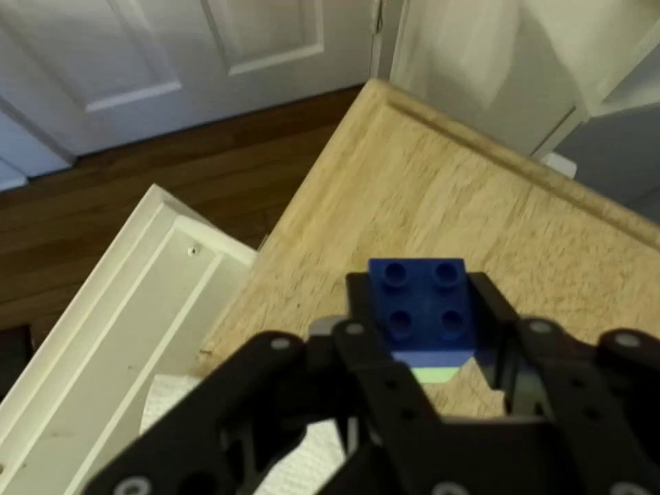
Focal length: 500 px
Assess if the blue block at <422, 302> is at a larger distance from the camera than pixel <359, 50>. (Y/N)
N

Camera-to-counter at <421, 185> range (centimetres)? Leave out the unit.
27.5

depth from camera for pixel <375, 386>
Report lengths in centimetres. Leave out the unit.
9.7

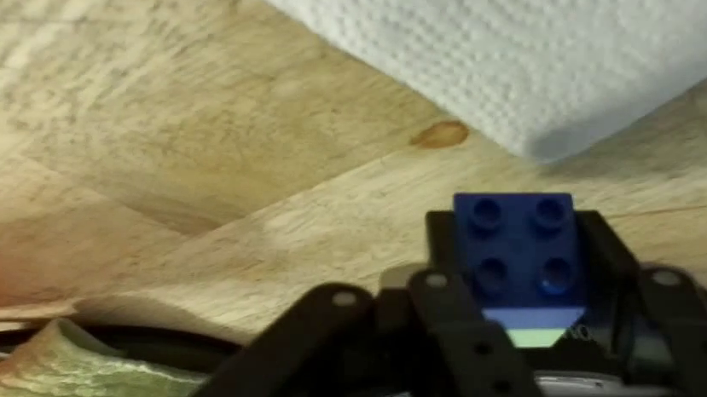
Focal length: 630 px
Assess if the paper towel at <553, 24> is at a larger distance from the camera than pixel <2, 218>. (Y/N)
N

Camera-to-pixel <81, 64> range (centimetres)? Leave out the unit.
15.9

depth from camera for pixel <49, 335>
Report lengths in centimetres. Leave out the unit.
27.9

